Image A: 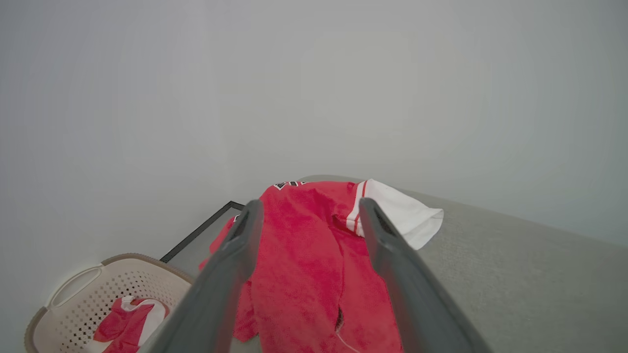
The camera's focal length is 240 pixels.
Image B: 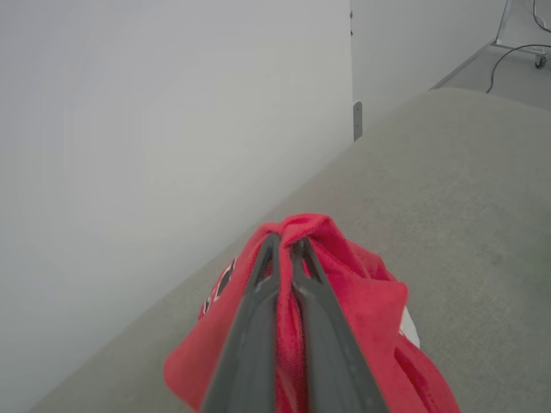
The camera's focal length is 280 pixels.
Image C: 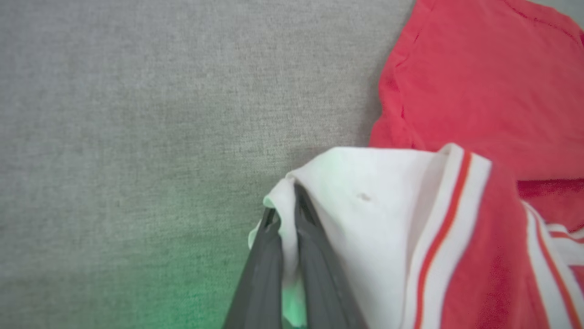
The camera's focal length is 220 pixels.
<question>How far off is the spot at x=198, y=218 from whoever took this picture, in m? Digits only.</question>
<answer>0.10</answer>
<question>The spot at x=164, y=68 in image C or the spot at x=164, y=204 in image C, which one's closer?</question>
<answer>spot at x=164, y=204 in image C</answer>
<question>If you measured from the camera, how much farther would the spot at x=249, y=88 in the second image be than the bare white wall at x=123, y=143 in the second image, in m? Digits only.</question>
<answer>0.07</answer>
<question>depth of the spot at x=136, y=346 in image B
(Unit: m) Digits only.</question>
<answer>0.35</answer>
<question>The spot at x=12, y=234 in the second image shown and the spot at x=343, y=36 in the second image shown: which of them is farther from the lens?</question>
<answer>spot at x=343, y=36 in the second image shown</answer>
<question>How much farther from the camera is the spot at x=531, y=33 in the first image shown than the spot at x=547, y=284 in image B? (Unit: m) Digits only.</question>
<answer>0.08</answer>
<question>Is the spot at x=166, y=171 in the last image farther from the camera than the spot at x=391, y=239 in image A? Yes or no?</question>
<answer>yes</answer>
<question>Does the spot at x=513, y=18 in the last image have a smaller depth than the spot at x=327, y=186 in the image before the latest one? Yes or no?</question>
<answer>yes</answer>
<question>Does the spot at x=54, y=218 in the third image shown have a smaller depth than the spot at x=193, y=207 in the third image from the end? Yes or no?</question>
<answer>yes</answer>
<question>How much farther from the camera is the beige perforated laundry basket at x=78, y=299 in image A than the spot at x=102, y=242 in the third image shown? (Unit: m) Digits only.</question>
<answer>0.40</answer>
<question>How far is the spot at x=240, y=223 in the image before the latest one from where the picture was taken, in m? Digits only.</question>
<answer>0.58</answer>
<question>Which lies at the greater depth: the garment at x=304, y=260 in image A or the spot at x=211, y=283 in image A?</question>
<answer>garment at x=304, y=260 in image A</answer>
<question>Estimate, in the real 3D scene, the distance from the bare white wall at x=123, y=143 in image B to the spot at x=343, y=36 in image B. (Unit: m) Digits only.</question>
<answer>0.43</answer>
